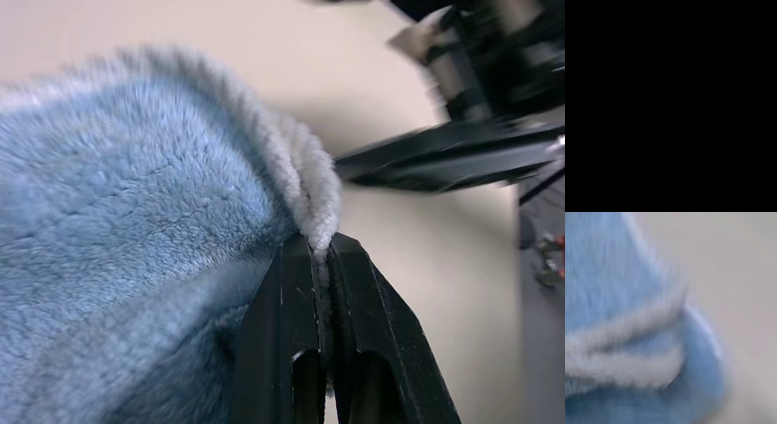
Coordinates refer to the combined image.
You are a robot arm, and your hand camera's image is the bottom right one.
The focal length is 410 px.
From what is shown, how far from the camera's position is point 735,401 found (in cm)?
18.8

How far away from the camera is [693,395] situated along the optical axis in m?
0.179

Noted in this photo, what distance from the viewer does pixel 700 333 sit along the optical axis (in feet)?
0.664

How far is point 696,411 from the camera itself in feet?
0.575

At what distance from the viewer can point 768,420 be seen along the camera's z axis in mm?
186
